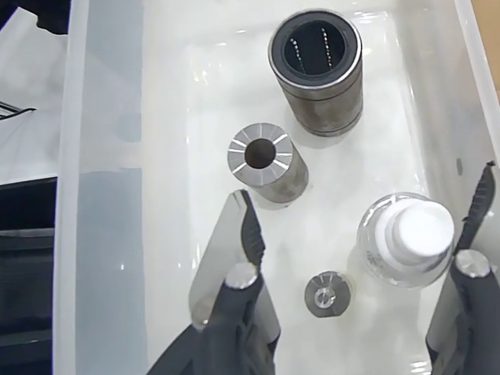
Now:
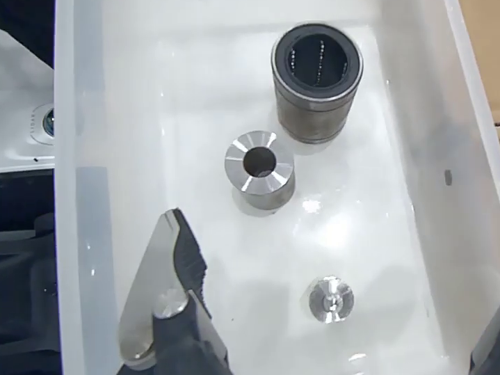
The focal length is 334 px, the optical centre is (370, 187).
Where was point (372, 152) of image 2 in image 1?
[389, 143]
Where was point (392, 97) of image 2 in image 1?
[412, 84]
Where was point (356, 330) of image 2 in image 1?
[367, 330]
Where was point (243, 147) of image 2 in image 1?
[245, 140]
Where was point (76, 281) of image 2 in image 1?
[72, 261]
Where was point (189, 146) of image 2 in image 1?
[212, 142]
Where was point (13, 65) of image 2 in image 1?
hidden
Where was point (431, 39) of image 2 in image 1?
[438, 15]
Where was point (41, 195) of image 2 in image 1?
hidden
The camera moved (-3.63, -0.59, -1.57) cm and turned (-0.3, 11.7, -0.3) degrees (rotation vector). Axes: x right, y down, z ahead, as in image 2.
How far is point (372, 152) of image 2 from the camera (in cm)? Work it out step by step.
In image 1: (389, 143)
Lens distortion: small
Corrected for the turn = (389, 143) rotated by (0.3, -11.7, 0.3) degrees = (321, 141)
Shift in x = 321 - 372 = -51 px
Pixels from centre = 321 - 370 = -49 px
Depth = (focal length * move right - pixels from centre * move ahead) / shift = (334 * (-3.63) - (-49) * (-1.57)) / (-51) = (-1212.42 - 76.93) / (-51) = -1289.35 / (-51) = 25.3 cm
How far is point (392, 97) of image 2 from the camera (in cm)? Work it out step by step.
In image 1: (412, 84)
Lens distortion: small
Corrected for the turn = (412, 84) rotated by (0.3, -11.7, 0.3) degrees = (344, 83)
Shift in x = 344 - 392 = -48 px
Pixels from centre = 344 - 370 = -26 px
Depth = (focal length * move right - pixels from centre * move ahead) / shift = (334 * (-3.63) - (-26) * (-1.57)) / (-48) = (-1212.42 - 40.82) / (-48) = -1253.24 / (-48) = 26.1 cm
